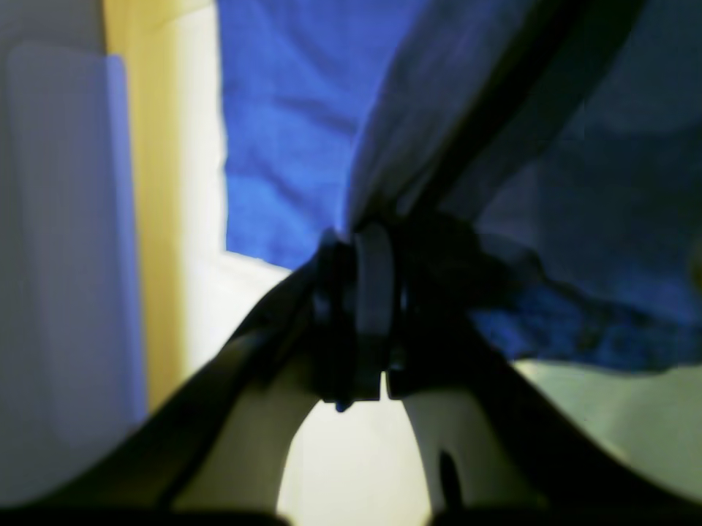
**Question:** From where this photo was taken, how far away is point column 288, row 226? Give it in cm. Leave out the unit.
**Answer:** 28.6

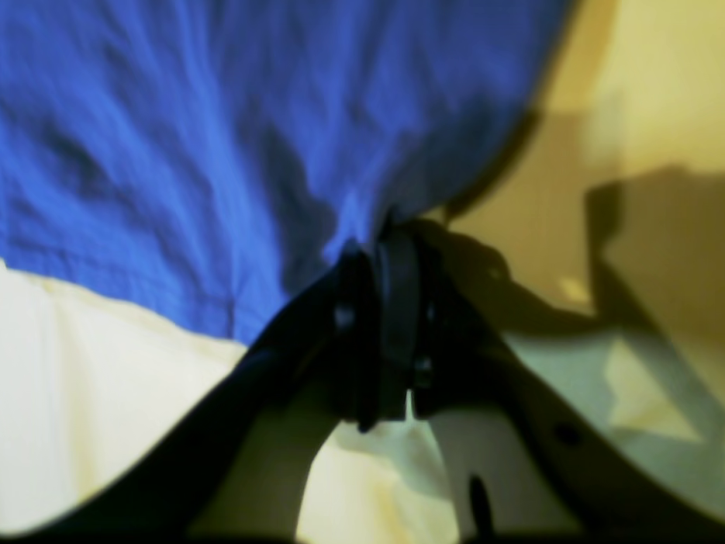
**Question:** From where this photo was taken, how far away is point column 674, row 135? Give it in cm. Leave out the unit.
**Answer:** 8.4

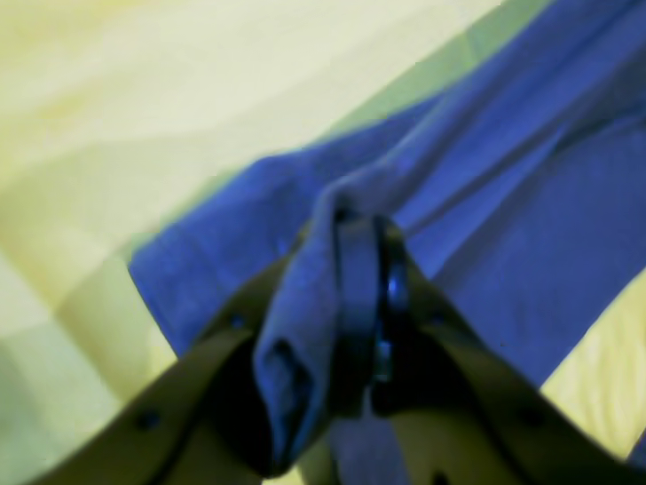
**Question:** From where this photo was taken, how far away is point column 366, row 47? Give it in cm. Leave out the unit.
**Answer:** 21.4

